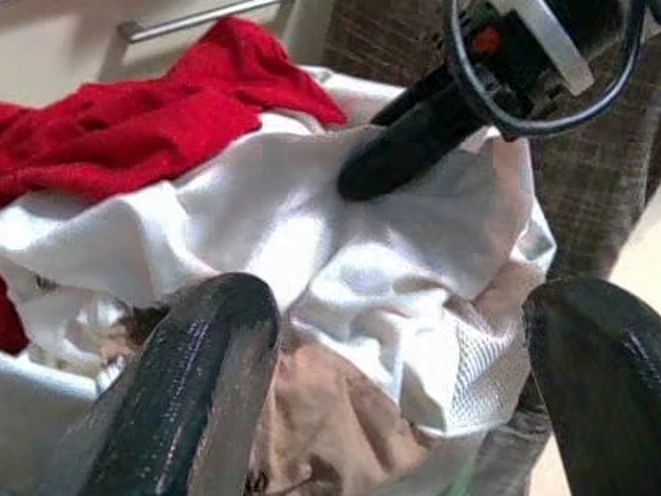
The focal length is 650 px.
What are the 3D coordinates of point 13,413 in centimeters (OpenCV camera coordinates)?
(-14.6, 7.7, 30.2)

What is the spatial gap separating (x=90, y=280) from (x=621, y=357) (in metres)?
0.299

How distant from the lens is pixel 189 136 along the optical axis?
388mm

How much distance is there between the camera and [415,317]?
0.975 ft

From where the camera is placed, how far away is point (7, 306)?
38.5 cm

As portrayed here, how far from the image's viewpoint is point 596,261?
1.709 feet

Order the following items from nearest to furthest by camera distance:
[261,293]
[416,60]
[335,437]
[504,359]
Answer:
1. [261,293]
2. [335,437]
3. [504,359]
4. [416,60]

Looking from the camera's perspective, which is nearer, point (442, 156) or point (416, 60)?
point (442, 156)

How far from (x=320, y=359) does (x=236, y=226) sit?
3.64 inches

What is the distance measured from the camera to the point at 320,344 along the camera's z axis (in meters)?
0.280

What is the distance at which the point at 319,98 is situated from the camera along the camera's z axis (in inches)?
20.98

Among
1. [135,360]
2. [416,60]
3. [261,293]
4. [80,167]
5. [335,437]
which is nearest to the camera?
[135,360]

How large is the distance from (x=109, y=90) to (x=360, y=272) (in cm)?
26.9

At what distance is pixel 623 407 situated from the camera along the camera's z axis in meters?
0.070

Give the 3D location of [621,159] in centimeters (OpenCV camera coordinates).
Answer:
(21.8, -6.6, 47.9)

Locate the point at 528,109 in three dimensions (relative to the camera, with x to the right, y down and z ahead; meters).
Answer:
(0.091, -0.064, 0.296)

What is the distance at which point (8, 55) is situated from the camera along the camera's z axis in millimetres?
554

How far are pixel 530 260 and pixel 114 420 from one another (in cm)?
31.7

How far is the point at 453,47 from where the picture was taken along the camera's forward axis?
0.803 ft

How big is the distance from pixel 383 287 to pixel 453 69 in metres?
0.106

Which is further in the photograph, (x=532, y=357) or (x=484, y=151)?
(x=484, y=151)

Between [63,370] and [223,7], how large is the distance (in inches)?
18.12
